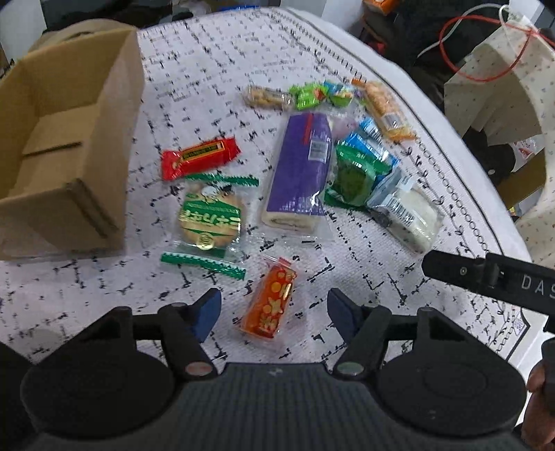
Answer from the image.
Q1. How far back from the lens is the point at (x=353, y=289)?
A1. about 7.7 inches

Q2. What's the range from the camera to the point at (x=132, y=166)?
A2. about 8.3 inches

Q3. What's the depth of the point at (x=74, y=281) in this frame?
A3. about 6.3 inches

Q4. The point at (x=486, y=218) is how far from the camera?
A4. about 10.1 inches

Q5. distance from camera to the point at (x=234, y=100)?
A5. about 10.0 inches

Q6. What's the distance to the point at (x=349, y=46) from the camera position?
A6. about 13.4 inches

